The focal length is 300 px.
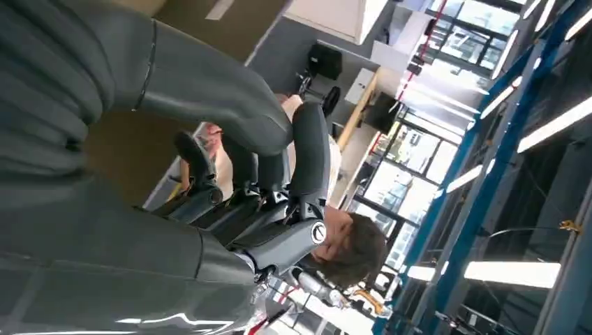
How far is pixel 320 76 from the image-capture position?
10.625 feet

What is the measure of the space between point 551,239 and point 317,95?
254.9cm

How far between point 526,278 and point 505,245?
904 mm

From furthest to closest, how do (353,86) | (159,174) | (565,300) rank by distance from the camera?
(353,86) → (565,300) → (159,174)

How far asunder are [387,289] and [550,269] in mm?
1242

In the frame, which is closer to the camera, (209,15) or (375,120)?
(209,15)

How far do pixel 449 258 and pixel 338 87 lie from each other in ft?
8.52

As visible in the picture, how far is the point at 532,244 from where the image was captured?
2870 millimetres

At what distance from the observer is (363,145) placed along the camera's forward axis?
3180 mm

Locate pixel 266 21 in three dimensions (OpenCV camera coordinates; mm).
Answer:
(-36, -181, 365)

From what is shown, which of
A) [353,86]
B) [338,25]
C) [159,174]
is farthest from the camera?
[353,86]

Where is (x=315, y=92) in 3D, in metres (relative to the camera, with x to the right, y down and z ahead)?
(0.201, -0.828, 3.230)

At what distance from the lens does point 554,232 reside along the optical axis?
8.794 ft

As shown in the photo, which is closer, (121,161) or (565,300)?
(121,161)

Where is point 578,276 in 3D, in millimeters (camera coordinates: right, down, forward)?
(1769, 666, 1881)

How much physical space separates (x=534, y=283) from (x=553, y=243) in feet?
2.14

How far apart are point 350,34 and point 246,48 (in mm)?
452

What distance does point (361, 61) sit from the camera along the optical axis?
2976 mm

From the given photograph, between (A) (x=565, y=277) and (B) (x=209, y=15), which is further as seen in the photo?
(A) (x=565, y=277)

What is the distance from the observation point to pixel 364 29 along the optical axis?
696 millimetres

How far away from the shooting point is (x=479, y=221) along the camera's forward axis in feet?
12.88

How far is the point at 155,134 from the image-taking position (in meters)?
0.34

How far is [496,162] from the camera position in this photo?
3.98m
